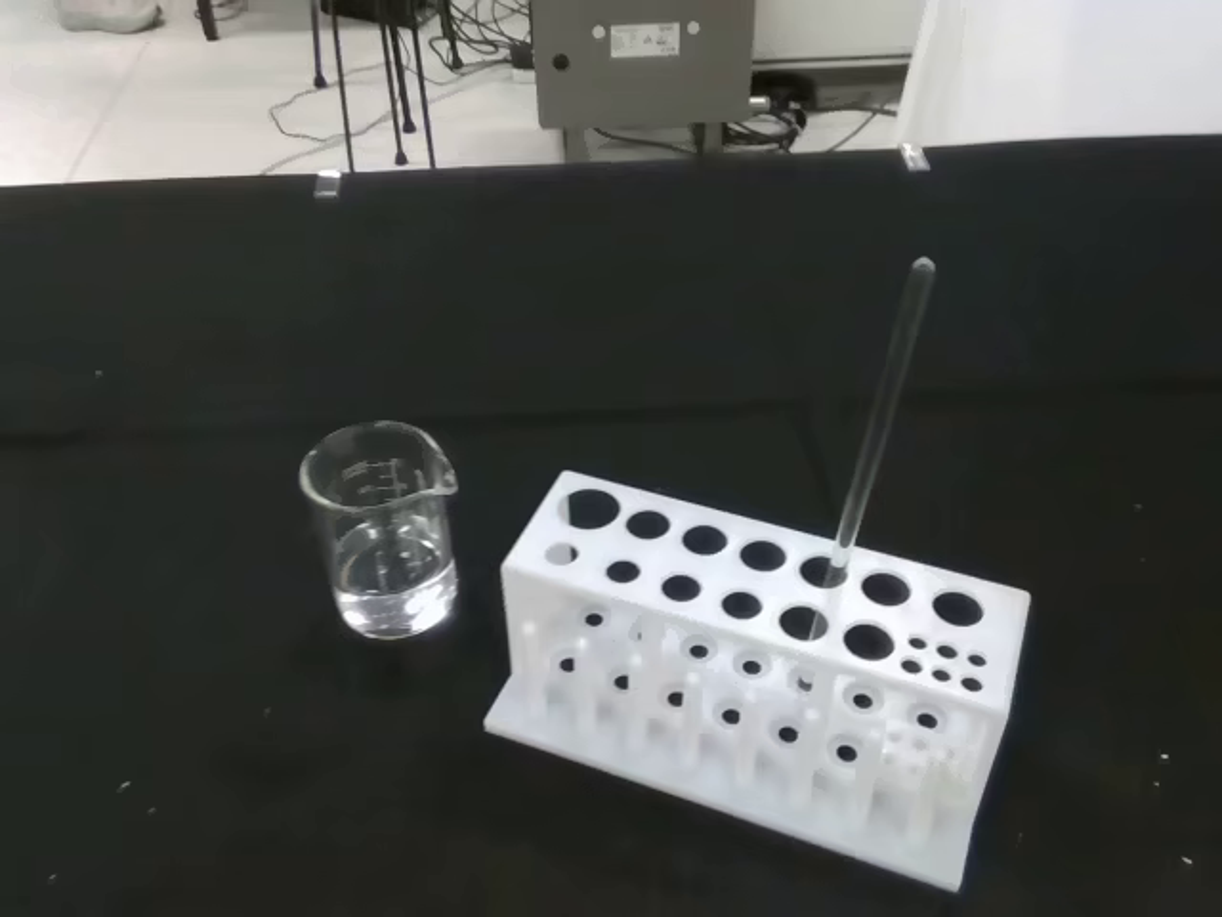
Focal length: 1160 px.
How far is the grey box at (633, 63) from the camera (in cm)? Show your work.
Physical size ≈ 44.4 cm
Opposite edges: (537, 63), (751, 63)
Apparent size = 751 − 537 = 214 px
Distance = focal length × physical size ÷ apparent size = 1160 × 44.4 ÷ 214 = 240.7 cm
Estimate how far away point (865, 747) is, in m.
0.516
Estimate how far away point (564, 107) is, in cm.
246.3
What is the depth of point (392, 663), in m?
0.608
